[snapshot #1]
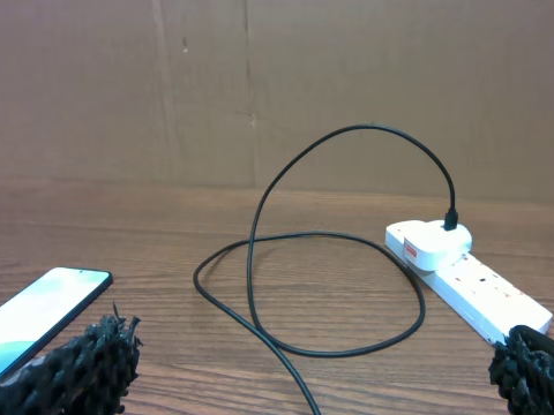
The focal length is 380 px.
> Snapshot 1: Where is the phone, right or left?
left
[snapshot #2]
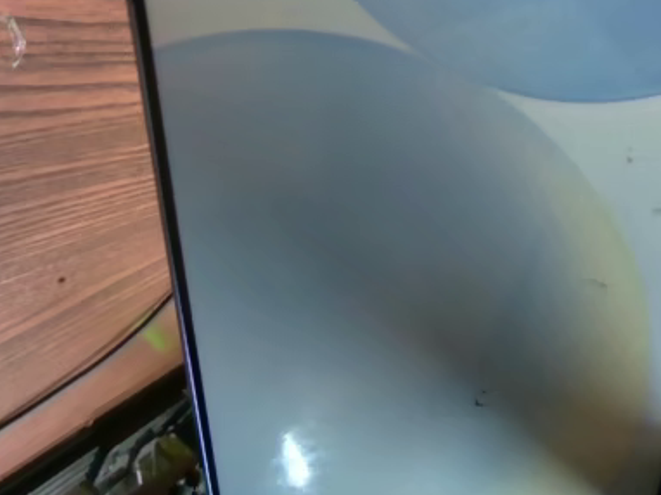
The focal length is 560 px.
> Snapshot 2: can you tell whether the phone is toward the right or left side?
right
